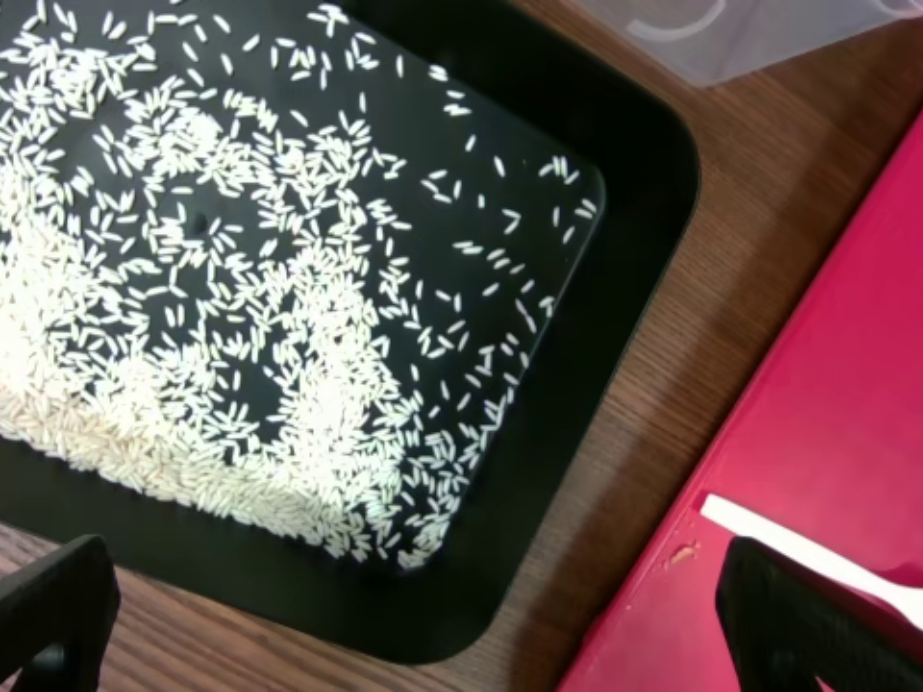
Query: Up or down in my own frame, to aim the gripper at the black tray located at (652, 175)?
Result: up
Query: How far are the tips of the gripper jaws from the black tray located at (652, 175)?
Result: 6.3 inches
